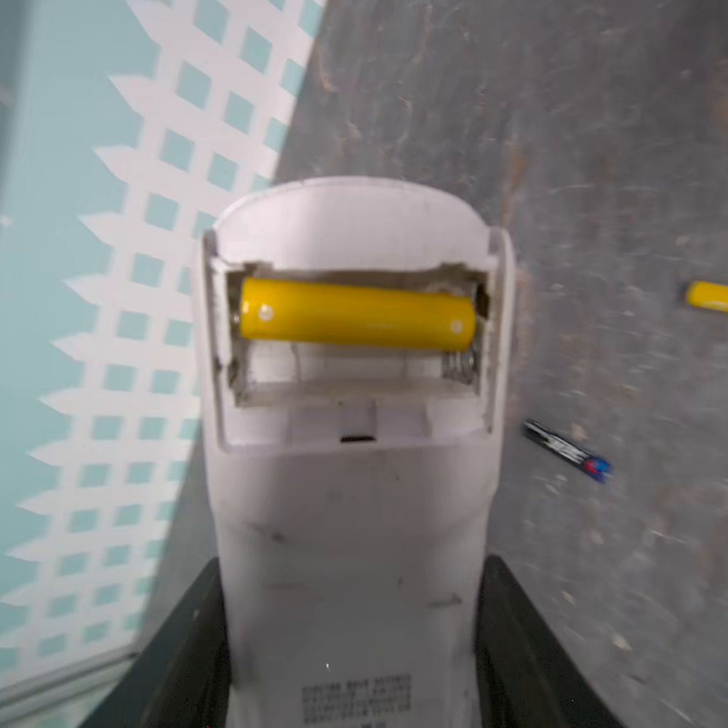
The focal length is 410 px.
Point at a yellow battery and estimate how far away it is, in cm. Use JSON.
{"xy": [286, 309], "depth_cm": 7.0}
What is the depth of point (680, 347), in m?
0.19
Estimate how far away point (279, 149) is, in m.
0.48
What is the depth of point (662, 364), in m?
0.19
